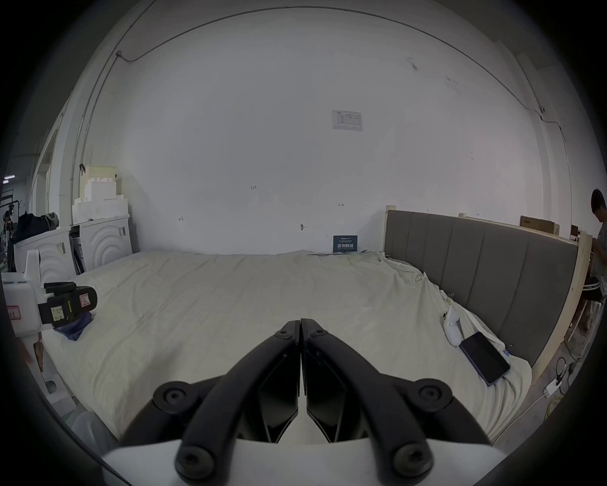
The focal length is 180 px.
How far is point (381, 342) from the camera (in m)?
0.38
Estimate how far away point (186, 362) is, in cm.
29.4
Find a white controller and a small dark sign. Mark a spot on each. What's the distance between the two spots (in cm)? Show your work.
White controller: at (450, 324), depth ≈ 35.0 cm
Small dark sign: at (342, 243), depth ≈ 126.6 cm
Gap across the image ≈ 25.1 cm
Depth gap = 126.6 − 35.0 = 91.6 cm
Distance = √(gap across the image² + depth gap²) = √(25.1² + 91.6²) = 95.0 cm
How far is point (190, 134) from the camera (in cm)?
107.8
